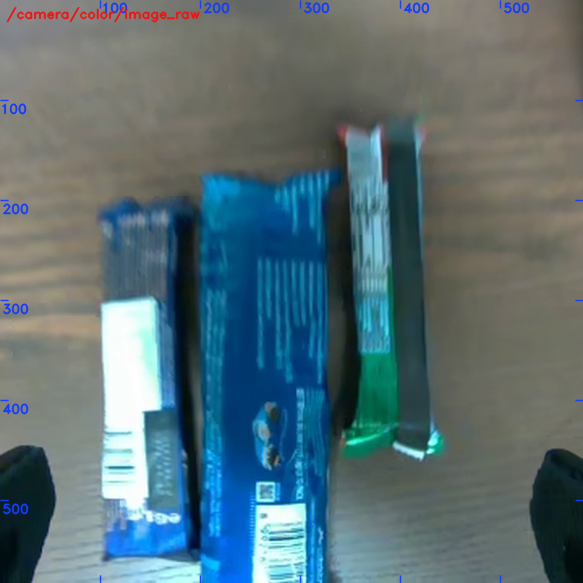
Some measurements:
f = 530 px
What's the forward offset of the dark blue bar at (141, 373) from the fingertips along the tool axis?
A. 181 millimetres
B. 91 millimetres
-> B.
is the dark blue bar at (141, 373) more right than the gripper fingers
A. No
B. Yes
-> A.
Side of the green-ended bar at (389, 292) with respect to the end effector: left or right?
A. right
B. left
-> A.
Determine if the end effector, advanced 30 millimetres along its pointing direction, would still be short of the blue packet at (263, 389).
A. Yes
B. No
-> A.
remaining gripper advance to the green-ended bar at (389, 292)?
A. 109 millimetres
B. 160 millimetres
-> A.
